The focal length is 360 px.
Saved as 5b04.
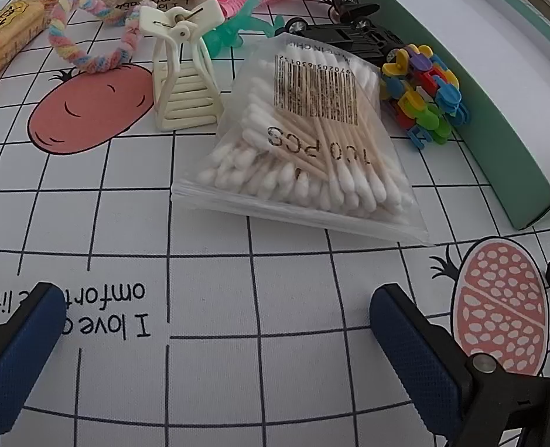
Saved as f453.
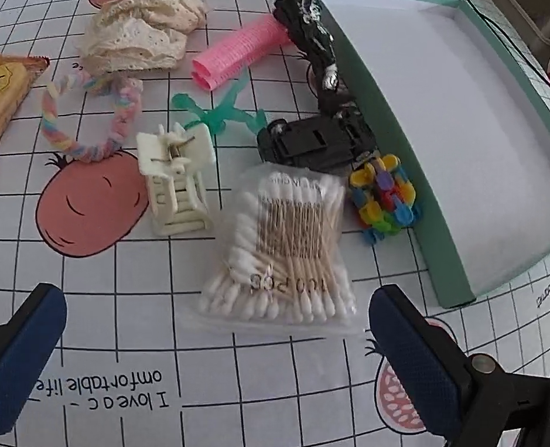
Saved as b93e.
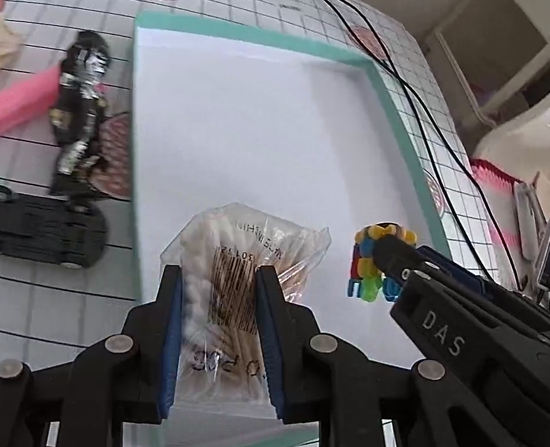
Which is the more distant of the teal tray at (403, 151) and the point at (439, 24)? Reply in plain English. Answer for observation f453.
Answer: The point at (439, 24), I'd say.
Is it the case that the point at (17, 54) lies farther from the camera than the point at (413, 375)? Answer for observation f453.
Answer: yes
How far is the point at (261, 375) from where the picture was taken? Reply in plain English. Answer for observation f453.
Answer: It's roughly 17.3 cm from the lens.
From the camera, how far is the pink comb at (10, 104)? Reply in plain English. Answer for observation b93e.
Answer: It's about 16.1 cm away.
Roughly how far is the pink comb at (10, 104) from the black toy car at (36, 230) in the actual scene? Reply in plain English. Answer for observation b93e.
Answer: Straight line: 8.5 cm.
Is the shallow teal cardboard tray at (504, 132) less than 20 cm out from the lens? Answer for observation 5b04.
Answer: yes
